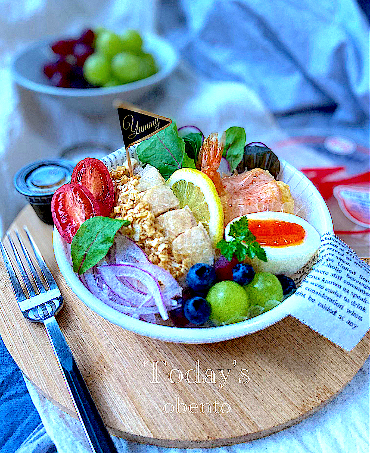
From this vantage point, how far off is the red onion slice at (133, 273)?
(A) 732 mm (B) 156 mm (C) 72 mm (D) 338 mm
(D) 338 mm

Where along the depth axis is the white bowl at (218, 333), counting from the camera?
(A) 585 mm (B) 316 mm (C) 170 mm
(B) 316 mm

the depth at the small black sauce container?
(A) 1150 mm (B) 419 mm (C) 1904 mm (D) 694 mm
(B) 419 mm

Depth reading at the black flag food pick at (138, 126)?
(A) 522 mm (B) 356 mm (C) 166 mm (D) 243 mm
(B) 356 mm

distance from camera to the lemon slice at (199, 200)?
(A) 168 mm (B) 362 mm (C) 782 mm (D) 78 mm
(B) 362 mm

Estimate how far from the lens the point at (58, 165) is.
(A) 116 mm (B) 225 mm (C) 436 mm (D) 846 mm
(C) 436 mm

